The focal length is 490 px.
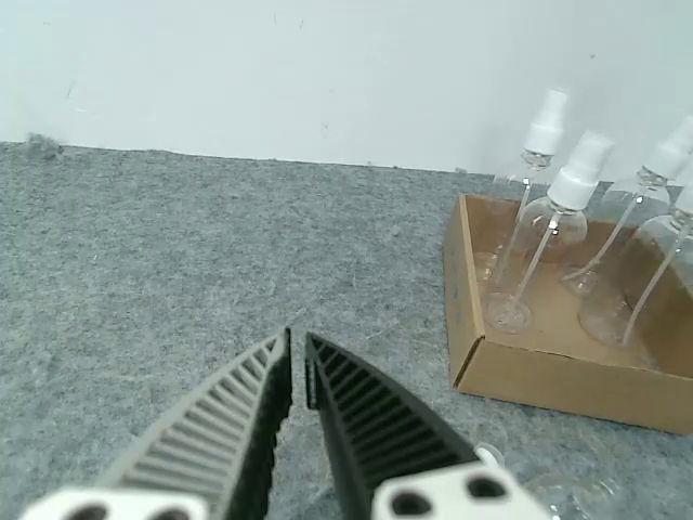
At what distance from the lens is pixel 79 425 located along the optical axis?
30.5 centimetres

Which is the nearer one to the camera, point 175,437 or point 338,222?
point 175,437

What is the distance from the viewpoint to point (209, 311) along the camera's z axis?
15.21 inches

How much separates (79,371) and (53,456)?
0.06 meters

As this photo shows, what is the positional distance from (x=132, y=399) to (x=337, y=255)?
0.21 m

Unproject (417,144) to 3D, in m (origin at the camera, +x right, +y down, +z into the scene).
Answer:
(0.091, -0.149, 0.617)

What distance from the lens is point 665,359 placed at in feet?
1.26

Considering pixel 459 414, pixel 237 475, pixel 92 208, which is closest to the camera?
pixel 237 475

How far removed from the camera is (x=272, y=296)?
1.336 ft

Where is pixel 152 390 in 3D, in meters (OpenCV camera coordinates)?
(-0.129, 0.086, 0.329)

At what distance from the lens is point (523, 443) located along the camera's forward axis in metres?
0.31

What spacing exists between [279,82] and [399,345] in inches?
13.25

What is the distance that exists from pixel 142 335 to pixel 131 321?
0.056ft

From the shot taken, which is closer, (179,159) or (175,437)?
(175,437)

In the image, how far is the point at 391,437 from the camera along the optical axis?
0.302 feet

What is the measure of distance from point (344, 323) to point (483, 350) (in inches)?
4.80

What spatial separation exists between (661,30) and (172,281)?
0.58 metres

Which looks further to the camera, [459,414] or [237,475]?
[459,414]

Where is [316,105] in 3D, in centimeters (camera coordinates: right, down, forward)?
(-3.3, -18.5, 57.4)

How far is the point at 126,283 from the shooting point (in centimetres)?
39.4

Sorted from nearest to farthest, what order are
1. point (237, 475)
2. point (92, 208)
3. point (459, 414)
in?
point (237, 475) < point (459, 414) < point (92, 208)

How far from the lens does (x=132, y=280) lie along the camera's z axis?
15.68 inches

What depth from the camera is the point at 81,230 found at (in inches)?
17.14
